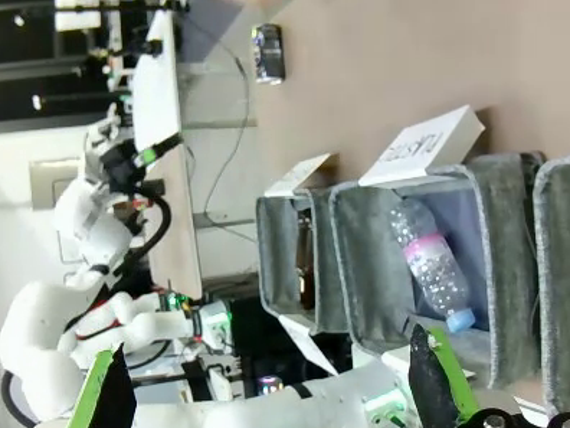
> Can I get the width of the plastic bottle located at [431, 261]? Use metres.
0.052 m.
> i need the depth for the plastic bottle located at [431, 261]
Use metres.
0.566 m.
